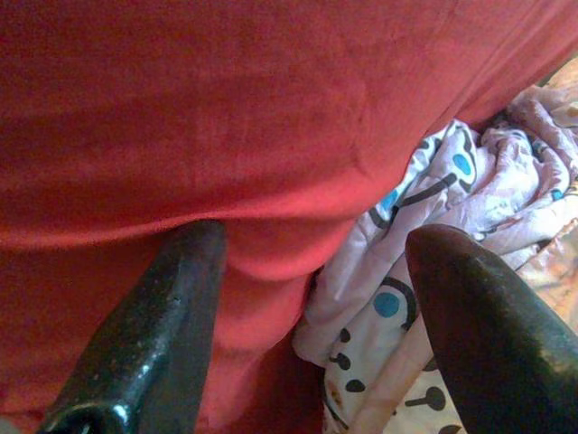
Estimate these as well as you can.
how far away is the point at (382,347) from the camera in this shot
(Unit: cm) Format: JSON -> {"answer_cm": 37.0}
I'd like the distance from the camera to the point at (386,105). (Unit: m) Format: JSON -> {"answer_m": 0.119}
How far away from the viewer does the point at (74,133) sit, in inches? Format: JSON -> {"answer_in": 2.8}
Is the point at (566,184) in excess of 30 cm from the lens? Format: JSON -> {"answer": true}
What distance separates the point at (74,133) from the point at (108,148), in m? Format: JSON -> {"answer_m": 0.007}
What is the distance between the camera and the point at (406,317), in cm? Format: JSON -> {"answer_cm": 35.9}
